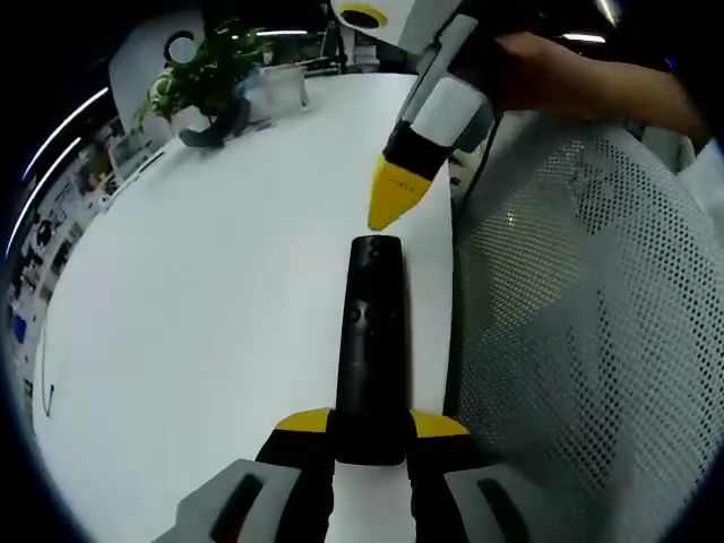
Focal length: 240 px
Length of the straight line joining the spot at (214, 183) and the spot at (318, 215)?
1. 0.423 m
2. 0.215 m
2
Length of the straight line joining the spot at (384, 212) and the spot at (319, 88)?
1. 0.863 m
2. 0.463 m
1
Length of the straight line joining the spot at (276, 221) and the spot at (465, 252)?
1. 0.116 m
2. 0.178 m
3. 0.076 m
2
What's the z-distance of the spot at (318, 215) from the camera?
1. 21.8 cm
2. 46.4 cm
1
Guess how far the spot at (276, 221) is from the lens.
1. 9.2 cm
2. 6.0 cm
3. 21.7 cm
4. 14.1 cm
3
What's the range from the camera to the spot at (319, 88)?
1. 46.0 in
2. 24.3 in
2
